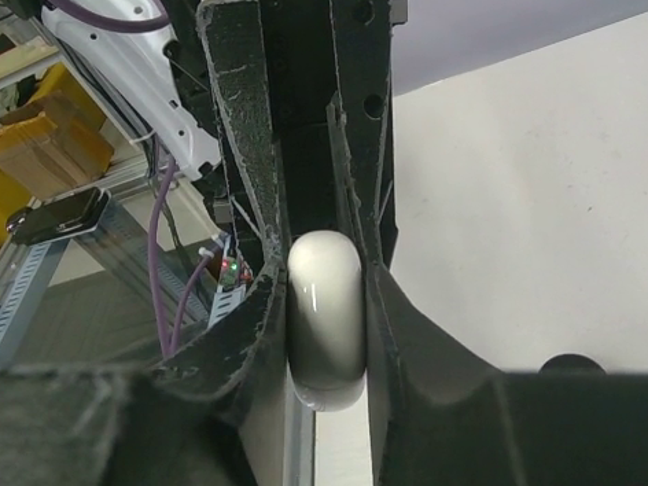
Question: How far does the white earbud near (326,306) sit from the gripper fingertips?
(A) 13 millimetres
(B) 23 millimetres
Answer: B

